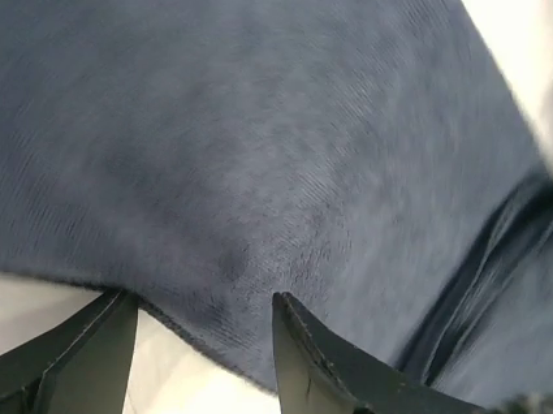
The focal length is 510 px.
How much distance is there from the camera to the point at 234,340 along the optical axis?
173 mm

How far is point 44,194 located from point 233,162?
54 mm

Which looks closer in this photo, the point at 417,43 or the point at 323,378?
the point at 323,378

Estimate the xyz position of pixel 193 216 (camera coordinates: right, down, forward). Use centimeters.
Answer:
(-2.5, 0.3, 14.9)

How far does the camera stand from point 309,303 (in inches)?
7.39

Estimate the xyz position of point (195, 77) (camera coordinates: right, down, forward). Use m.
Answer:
(-0.022, -0.034, 0.137)

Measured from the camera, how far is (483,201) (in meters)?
0.230

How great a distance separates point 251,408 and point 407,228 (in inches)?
3.66

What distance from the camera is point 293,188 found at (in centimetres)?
16.7

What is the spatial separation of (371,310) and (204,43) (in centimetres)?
12.7

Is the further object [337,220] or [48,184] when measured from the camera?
[337,220]

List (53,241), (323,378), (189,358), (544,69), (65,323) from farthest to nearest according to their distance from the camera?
1. (544,69)
2. (189,358)
3. (53,241)
4. (65,323)
5. (323,378)

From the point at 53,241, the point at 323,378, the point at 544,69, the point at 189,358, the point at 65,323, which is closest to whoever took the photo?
the point at 323,378

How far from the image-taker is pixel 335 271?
18.9 cm

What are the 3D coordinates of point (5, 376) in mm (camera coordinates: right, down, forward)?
(-44, 27, 77)

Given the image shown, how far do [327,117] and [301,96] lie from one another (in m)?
0.013

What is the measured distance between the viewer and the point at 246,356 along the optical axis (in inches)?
7.06

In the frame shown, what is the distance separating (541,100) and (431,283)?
9.2 centimetres

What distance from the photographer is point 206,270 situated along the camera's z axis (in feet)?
0.515

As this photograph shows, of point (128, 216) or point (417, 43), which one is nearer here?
point (128, 216)

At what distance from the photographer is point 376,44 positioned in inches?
6.67

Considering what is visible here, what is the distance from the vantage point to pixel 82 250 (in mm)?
133

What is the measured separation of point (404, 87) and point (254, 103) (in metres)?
0.060
